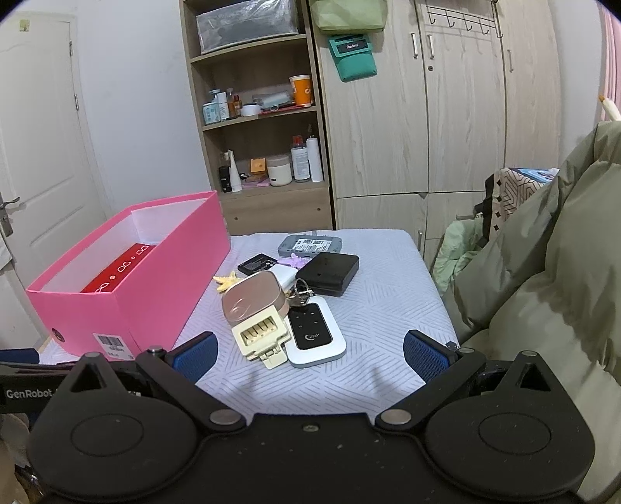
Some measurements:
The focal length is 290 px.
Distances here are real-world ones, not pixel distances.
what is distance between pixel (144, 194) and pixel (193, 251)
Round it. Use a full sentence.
Measured in 3D, the distance from pixel (144, 194) to pixel (193, 251) is 53 inches.
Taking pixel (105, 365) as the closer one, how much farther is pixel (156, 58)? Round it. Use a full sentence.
Behind pixel (105, 365), at a greater camera distance, sits pixel (156, 58), by 38 inches.
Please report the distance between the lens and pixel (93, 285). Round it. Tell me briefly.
The z-distance from the camera to pixel (93, 285) is 14 inches.
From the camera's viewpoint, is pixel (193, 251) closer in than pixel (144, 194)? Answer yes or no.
yes
